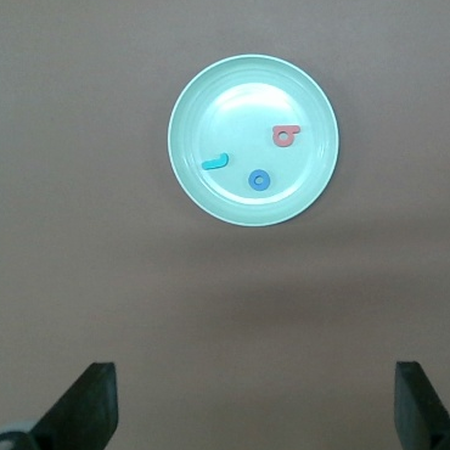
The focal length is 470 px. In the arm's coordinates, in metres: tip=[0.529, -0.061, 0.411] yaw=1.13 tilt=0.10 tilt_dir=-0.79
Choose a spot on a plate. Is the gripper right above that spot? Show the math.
Plate: at (252, 134)
Where the gripper would land: (289, 184)
Gap right in the image ≈ -0.043 m
Gap up in the image ≈ 0.061 m
Image right, in the arm's axes = (cos(yaw), sin(yaw)) = (cos(1.13), sin(1.13)) = (0.427, 0.904)
Image up, in the arm's axes = (-sin(yaw), cos(yaw)) = (-0.904, 0.427)
Move = gap right * image right + gap up * image up = -0.043 * (0.427, 0.904) + 0.061 * (-0.904, 0.427) = (-0.074, -0.013) m
Target = tip + move = (0.529, -0.061) + (-0.074, -0.013) = (0.455, -0.074) m
Length of the move = sqrt((-0.074)^2 + (-0.013)^2) = 0.075 m
Lined up (within 0.02 m)? 0.075 >= 0.02, so no
